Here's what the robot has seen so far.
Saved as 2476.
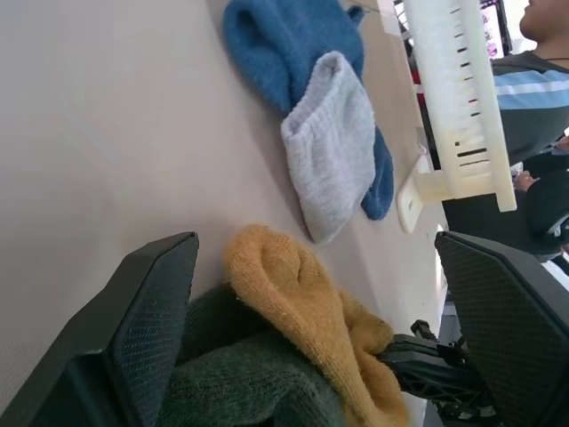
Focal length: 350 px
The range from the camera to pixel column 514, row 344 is 0.068 m.
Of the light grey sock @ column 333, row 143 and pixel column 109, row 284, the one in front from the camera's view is pixel column 109, row 284.
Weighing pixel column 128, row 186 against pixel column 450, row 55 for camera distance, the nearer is pixel column 128, row 186.
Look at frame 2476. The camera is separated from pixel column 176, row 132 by 0.135 m.
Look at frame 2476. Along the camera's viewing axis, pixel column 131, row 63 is 0.123 m out.
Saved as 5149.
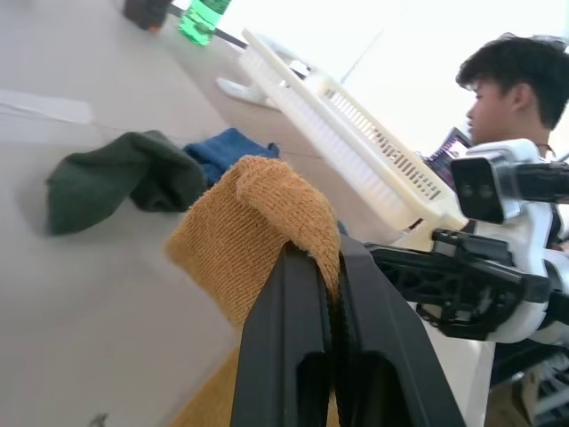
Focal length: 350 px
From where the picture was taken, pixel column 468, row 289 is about 0.193 m away.
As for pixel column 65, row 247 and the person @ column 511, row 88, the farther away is the person @ column 511, row 88.
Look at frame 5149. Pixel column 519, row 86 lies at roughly 0.779 m from the camera.
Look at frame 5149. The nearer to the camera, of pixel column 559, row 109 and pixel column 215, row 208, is pixel column 215, row 208.
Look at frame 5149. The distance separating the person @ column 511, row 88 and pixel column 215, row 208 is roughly 0.913 m.
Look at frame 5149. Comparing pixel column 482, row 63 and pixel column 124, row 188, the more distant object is pixel column 482, row 63.
